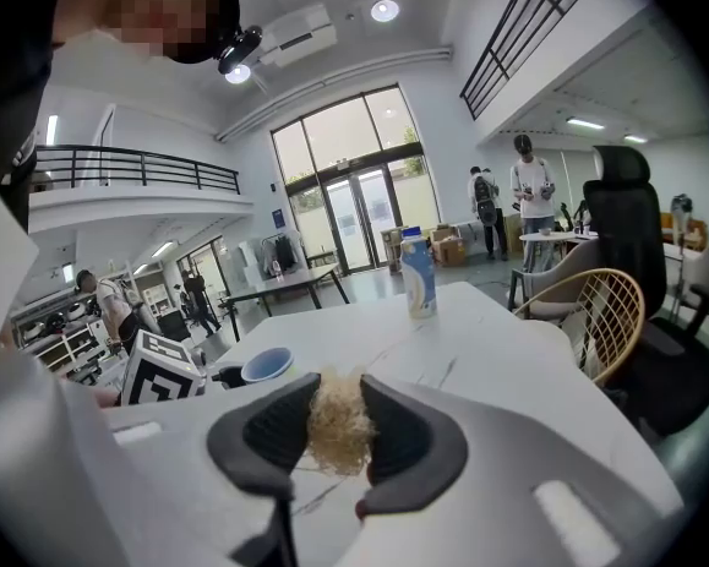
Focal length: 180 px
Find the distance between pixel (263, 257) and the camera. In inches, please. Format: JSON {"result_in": 158.2}
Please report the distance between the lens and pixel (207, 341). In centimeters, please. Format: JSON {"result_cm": 273.3}
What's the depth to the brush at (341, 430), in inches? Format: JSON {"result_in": 3.2}
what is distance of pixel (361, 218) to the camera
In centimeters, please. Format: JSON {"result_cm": 420.9}
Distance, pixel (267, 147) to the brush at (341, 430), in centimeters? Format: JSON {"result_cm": 535.6}
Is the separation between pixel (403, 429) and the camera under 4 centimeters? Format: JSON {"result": false}
